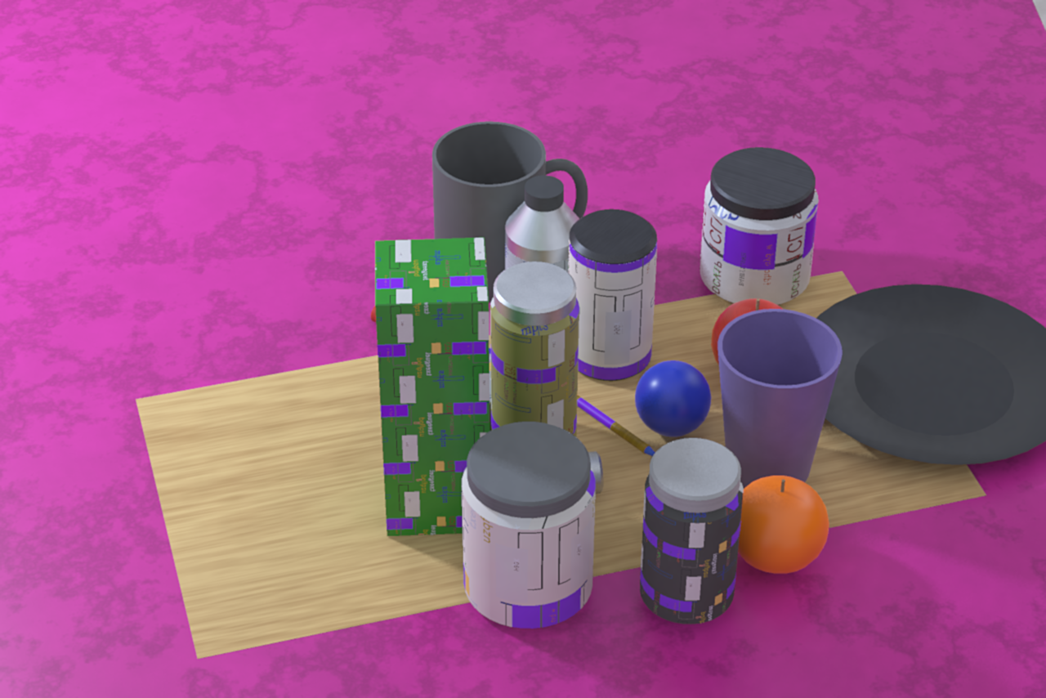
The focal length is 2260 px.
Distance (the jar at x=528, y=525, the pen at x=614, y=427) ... 23 cm.
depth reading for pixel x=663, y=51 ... 211 cm.
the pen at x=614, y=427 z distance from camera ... 170 cm.
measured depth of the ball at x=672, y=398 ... 166 cm.
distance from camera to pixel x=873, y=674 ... 152 cm.
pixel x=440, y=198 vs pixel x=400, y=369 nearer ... Pixel x=400, y=369.
